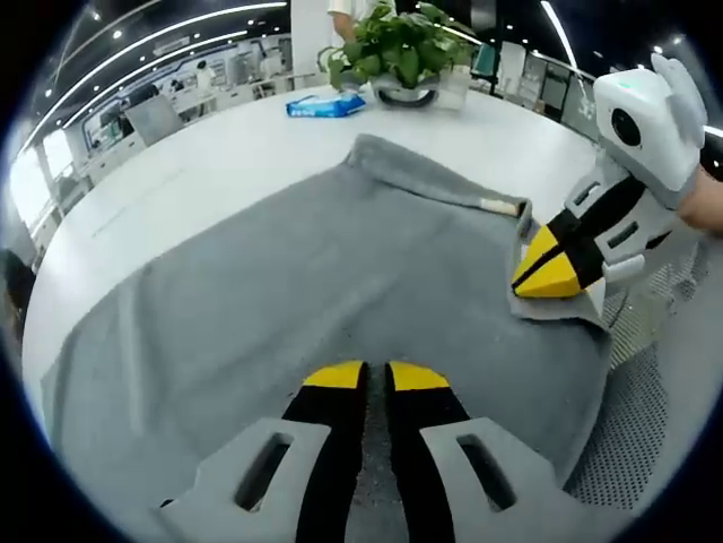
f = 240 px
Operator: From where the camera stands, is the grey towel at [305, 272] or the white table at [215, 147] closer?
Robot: Looks like the grey towel.
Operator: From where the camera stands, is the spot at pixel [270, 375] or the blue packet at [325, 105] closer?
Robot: Looks like the spot at pixel [270, 375].
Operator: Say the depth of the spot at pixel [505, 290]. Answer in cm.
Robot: Around 15.4 centimetres.
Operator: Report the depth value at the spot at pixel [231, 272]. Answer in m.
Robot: I'd estimate 0.161 metres.
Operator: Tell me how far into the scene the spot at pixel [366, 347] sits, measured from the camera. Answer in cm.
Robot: The camera is 12.8 centimetres from the spot at pixel [366, 347].
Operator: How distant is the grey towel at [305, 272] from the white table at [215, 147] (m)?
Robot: Somewhere around 0.412 metres.
